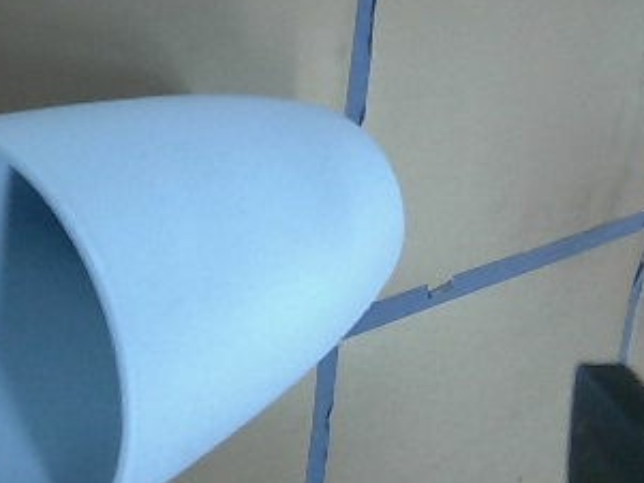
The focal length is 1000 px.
At what distance from the camera does the cup @ column 161, row 298 appear? Answer in a sentence.
Answer: The cup @ column 161, row 298 sits about 16.5 centimeters away.
Checking: how far is the surface at column 520, row 441 from my camera right now? Tell me briefly.
Answer: Roughly 47.1 centimeters from the viewpoint.
How far into the scene is the surface at column 185, row 362, counting from the camera? Answer in a sentence.
Answer: The depth is 17.0 centimeters.
What is the depth value of the surface at column 118, row 229? Tell me briefly.
Answer: 16.2 centimeters.
How far does the camera sit from the surface at column 174, row 169? Tell me briefly.
Answer: Around 17.8 centimeters.
Checking: how far is the surface at column 212, row 268 from my camera right now? Tell me briefly.
Answer: Somewhere near 17.6 centimeters.
I'd like the distance from the camera to the surface at column 159, row 439. Tell me briefly.
Answer: Roughly 17.0 centimeters.
